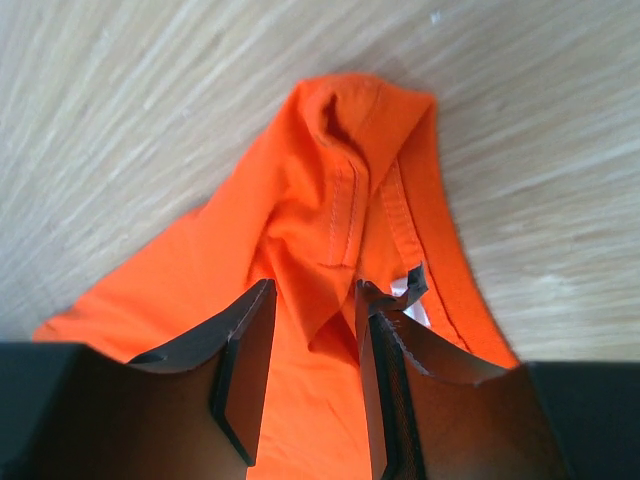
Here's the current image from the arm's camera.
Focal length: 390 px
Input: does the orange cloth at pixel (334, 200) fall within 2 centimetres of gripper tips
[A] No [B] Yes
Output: A
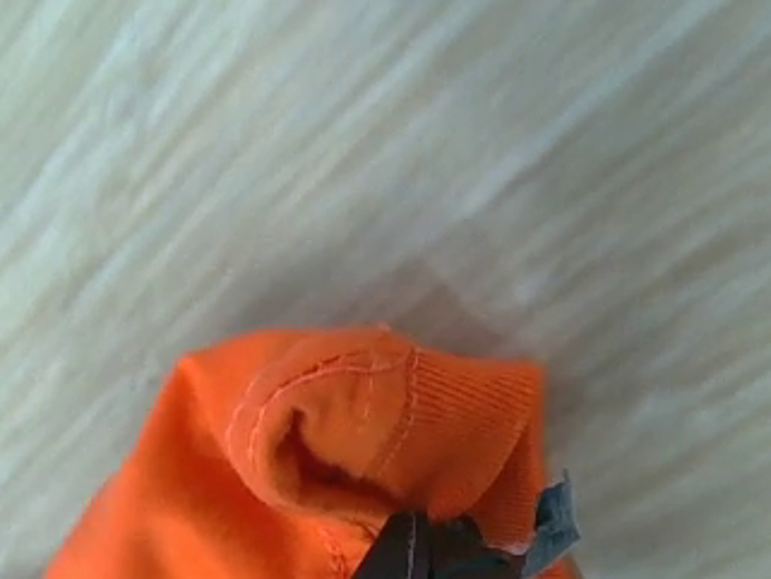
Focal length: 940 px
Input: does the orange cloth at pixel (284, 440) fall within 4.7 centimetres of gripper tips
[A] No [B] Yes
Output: B
